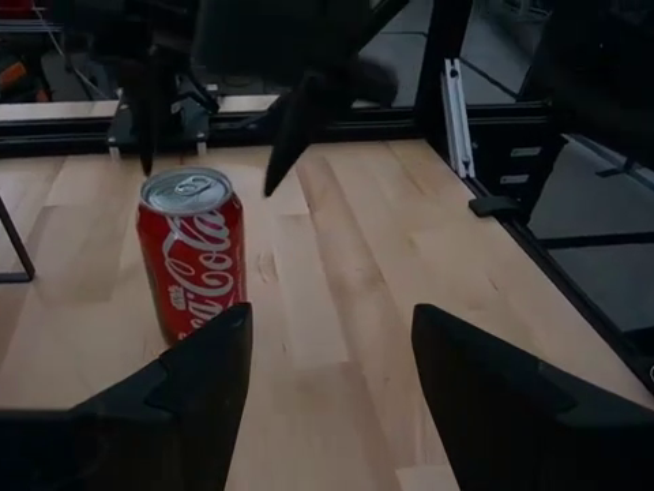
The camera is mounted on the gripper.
**Question:** Need depth of the point at 537,452 from the camera. Answer in cm. Answer in JSON.
**Answer:** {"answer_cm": 6.3}

**Question:** Tell me whether the point at 17,397 is closer to the camera than the point at 620,175. Answer in JSON.
**Answer:** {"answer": true}

**Question:** Give me the depth of the point at 82,277. Answer in cm. Answer in JSON.
**Answer:** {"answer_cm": 36.2}

**Question:** Please tell me the depth of the point at 503,62 as seen from the camera. Answer in cm. Answer in JSON.
**Answer:** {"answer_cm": 354.3}

**Question:** the camera and the point at 32,352 less than 74 centimeters apart? Answer in JSON.
**Answer:** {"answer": true}

